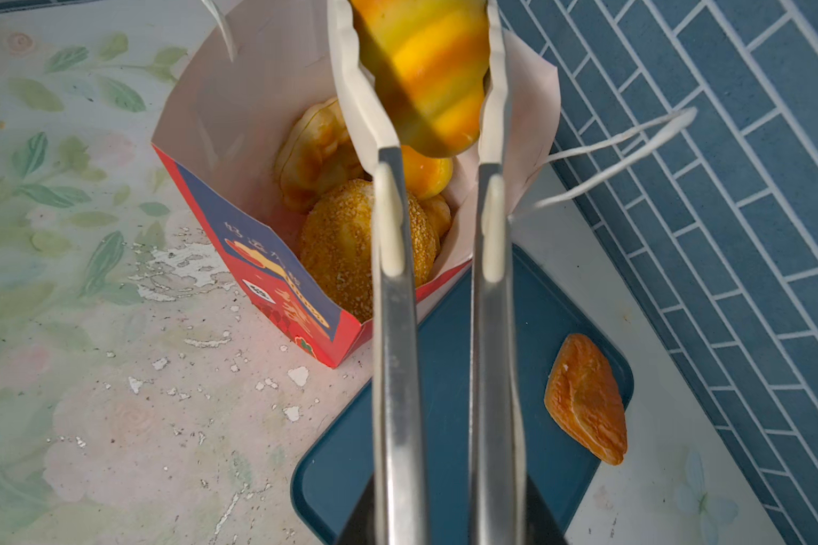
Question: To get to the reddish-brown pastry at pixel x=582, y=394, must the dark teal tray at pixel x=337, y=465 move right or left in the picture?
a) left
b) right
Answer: b

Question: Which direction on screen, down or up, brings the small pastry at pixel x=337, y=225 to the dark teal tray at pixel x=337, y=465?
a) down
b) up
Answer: a

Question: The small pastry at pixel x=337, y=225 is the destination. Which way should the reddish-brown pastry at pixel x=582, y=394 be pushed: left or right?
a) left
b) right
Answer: a

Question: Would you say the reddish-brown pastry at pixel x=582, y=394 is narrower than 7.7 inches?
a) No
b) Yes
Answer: b

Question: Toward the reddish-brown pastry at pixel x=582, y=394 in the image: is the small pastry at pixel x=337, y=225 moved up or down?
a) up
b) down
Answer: b

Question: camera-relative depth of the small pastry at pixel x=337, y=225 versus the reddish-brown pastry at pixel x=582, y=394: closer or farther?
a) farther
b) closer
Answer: b

